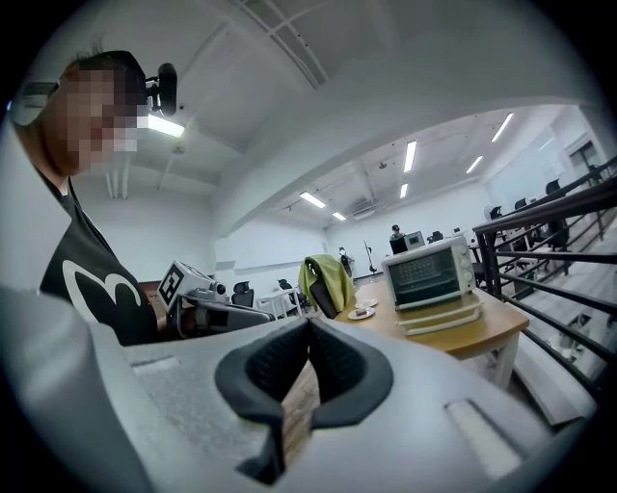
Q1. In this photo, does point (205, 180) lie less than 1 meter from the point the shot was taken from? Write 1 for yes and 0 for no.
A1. 0

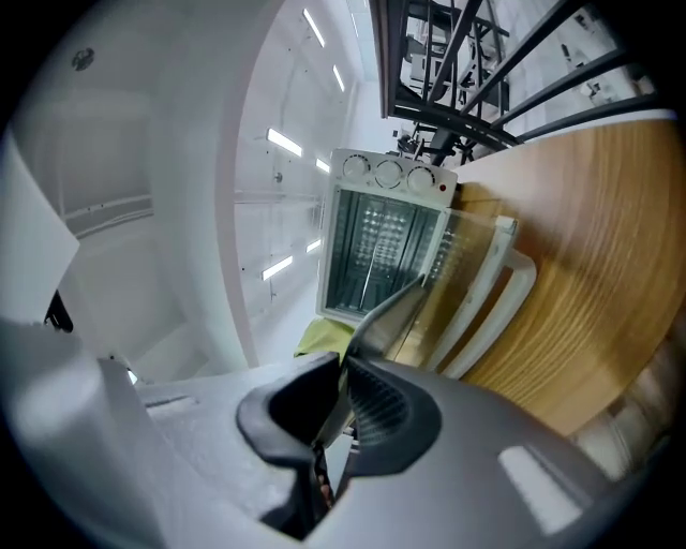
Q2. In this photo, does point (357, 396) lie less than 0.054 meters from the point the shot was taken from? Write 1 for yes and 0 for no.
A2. 0

